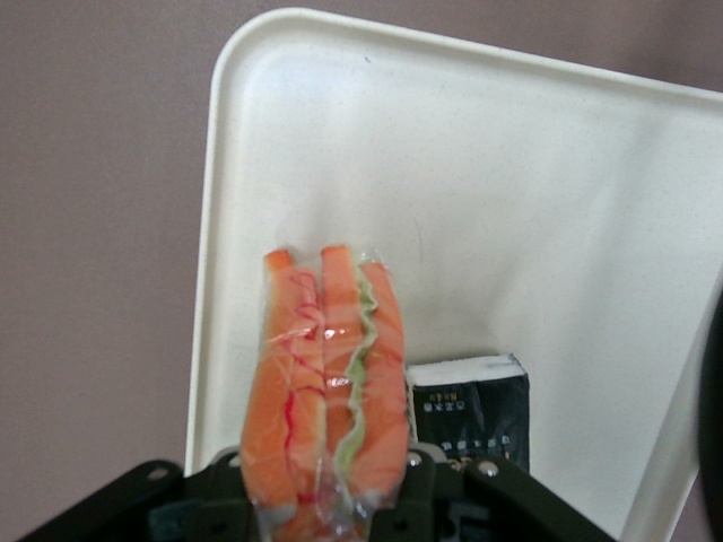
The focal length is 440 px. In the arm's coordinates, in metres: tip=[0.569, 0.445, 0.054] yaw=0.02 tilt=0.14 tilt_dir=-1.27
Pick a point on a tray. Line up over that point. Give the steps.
Tray: pixel (536, 197)
Going straight down, the gripper lands at: (341, 352)
Error right in the image ≈ 0.091 m
Error up in the image ≈ 0.071 m
Image right, in the arm's axes = (cos(yaw), sin(yaw)) = (cos(0.02), sin(0.02)) = (1.000, 0.020)
Image up, in the arm's axes = (-sin(yaw), cos(yaw)) = (-0.020, 1.000)
Move = error right × image right + error up × image up = 0.091 × (1.000, 0.020) + 0.071 × (-0.020, 1.000) = (0.090, 0.073) m
New position = tip + move = (0.569, 0.445) + (0.090, 0.073) = (0.659, 0.518) m
Length of the move = √(0.090² + 0.073²) = 0.116 m
Lined up before moving (within 0.02 m)? 0.116 ≥ 0.02, so no
